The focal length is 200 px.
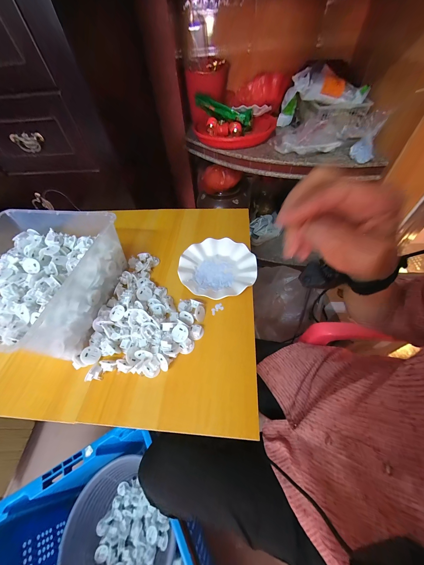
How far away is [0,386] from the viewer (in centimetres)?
39.2

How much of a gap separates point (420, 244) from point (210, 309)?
1384 millimetres

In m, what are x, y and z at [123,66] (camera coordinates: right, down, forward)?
(-0.389, -0.953, 0.898)

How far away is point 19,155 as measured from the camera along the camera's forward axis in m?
0.58

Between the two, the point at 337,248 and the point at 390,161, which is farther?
the point at 390,161

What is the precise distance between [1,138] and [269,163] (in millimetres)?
820

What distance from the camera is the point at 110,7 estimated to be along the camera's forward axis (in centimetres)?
73.2

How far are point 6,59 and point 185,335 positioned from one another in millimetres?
696

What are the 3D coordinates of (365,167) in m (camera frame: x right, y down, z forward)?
(0.537, -0.401, 0.710)

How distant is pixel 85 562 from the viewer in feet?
1.77

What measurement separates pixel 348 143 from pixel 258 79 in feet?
1.50

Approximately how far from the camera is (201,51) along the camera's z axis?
964 millimetres

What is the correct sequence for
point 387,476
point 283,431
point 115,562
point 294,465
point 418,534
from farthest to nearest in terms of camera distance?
point 115,562 → point 283,431 → point 294,465 → point 387,476 → point 418,534

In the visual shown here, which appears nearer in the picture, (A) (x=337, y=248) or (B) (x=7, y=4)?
(A) (x=337, y=248)

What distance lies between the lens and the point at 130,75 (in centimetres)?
91.9

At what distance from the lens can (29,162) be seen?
1.974ft

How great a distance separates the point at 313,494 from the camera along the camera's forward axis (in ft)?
0.94

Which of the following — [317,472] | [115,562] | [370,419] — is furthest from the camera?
[115,562]

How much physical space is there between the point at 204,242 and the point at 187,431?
40.8cm

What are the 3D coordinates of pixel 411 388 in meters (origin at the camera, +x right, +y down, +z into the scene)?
(0.236, 0.126, 0.241)

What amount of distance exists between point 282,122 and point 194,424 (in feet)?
3.95

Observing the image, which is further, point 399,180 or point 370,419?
point 399,180

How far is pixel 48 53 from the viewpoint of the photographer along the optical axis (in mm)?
420
